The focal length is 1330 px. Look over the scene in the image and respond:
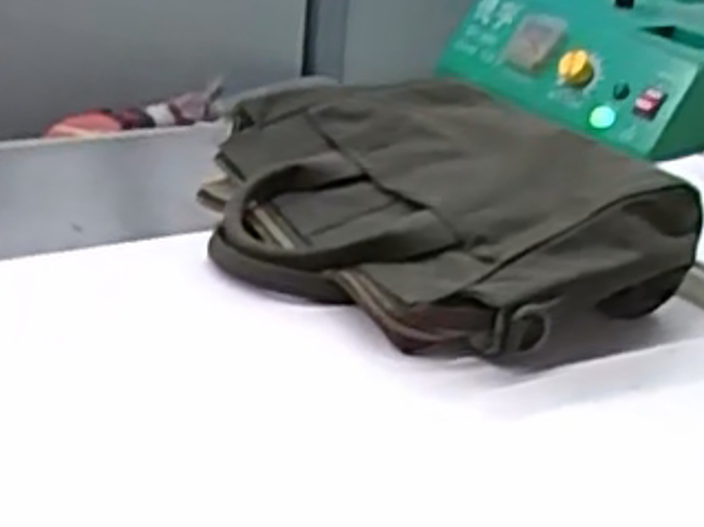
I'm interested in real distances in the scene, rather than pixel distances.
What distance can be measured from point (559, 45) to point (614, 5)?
106mm

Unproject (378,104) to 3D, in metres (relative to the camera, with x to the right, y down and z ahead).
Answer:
(0.017, -0.103, 0.862)

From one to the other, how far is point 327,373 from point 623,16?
758 millimetres

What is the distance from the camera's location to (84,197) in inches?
34.64

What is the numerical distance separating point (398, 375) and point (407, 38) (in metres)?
0.898

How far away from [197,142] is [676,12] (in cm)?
62.7

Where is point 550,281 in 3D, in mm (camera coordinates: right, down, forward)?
(105, 9, 696)

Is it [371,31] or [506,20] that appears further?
[371,31]

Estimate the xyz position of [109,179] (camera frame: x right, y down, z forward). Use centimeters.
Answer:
(-16.2, -5.6, 90.2)

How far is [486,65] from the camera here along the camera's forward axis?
1.317 meters

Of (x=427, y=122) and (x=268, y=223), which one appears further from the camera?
(x=427, y=122)

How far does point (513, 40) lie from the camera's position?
132.1 centimetres

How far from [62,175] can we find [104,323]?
0.792 ft

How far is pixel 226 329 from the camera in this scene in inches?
28.10

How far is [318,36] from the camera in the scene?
1.504 metres

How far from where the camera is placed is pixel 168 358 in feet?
2.293

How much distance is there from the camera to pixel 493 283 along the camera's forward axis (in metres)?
0.694

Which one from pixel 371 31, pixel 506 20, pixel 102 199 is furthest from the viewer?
pixel 371 31

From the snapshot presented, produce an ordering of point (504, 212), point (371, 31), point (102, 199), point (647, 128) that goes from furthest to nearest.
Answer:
point (371, 31) > point (647, 128) > point (102, 199) > point (504, 212)

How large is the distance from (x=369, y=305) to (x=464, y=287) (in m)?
0.053

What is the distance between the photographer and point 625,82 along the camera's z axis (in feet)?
3.949

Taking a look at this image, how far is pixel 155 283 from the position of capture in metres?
0.735

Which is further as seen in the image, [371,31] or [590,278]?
[371,31]
